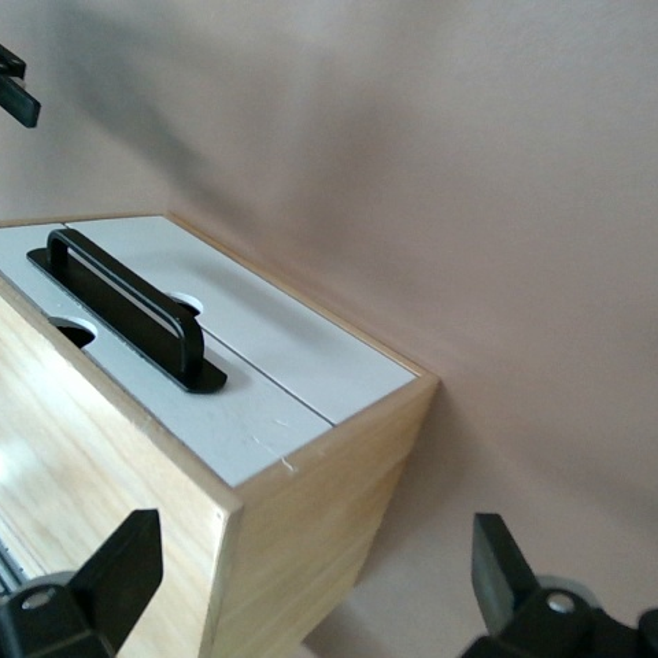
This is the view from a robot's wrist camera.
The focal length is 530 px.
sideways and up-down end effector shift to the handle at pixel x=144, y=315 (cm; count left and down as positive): 12.4, -4.9
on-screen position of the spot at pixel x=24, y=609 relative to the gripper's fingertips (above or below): below
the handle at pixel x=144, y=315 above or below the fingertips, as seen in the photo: above
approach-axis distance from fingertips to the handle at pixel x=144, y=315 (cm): 18.3
